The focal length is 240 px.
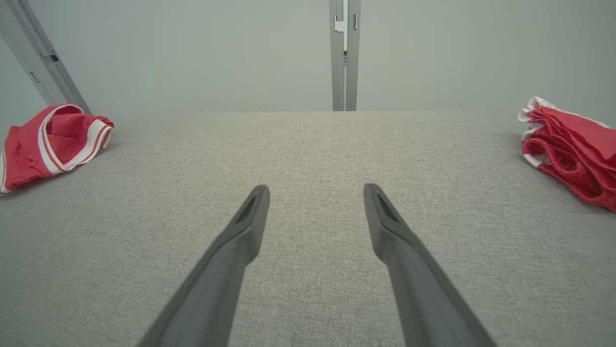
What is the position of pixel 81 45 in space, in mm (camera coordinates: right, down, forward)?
(-759, -432, 754)

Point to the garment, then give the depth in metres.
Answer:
[48,140], 0.334 metres

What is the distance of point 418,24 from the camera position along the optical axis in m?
0.592

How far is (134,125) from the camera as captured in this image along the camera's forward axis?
47.5 centimetres

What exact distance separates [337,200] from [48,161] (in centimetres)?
41.5

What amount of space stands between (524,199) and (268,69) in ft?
2.253

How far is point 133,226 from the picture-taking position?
0.793 ft

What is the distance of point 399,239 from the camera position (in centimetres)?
7.8

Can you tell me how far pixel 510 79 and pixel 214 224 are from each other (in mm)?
816

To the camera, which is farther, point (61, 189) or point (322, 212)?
point (61, 189)

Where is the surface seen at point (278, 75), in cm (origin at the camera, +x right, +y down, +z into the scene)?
(-8.7, -30.0, 72.6)

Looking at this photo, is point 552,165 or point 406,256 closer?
point 406,256

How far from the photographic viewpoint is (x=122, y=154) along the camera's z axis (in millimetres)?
367

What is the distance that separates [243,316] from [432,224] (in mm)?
173

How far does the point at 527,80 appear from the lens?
24.43 inches

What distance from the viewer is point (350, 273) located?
0.605ft

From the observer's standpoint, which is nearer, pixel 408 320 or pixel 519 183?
pixel 408 320

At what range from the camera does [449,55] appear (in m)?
0.620
